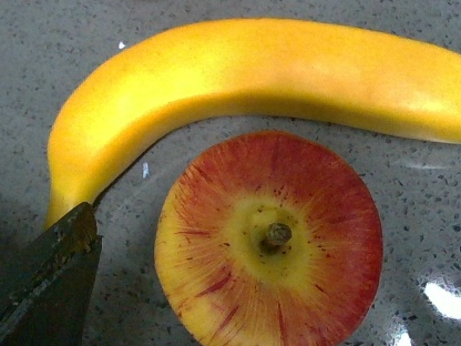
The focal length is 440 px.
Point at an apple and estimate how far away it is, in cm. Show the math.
Position in the image: (269, 277)
Opposite edges: (158, 221), (380, 276)
Size in pixels = √((380 - 158)² + (276 - 221)²) = 229 px
Real size ≈ 6.2 cm
Depth = focal length · real size / size in pixels = 440 · 6.2 / 229 = 11.9 cm
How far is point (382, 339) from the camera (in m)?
0.156
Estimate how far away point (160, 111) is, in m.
0.177
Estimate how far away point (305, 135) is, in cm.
18.9
